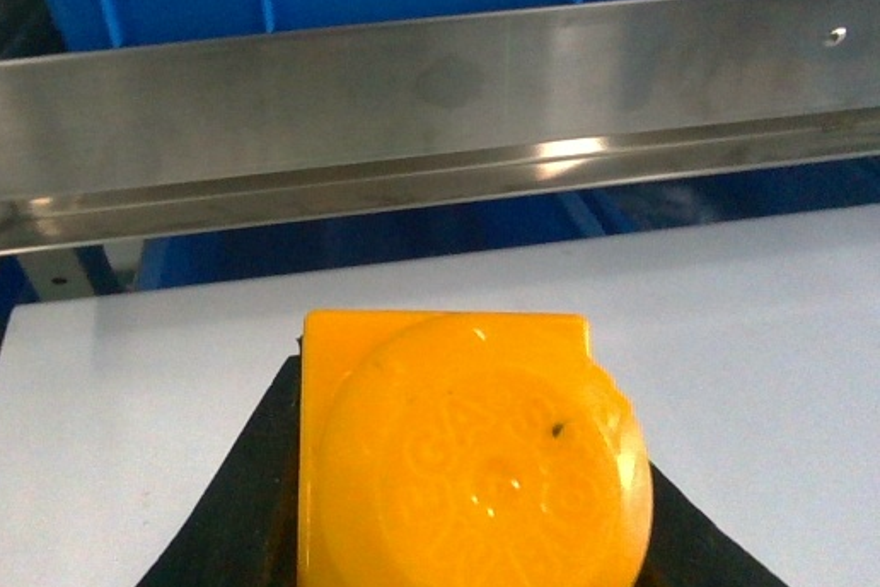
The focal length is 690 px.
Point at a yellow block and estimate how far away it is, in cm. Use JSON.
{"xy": [473, 473], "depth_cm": 6.2}
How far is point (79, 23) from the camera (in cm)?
28.6
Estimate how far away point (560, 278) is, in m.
0.426
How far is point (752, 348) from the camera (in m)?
0.380
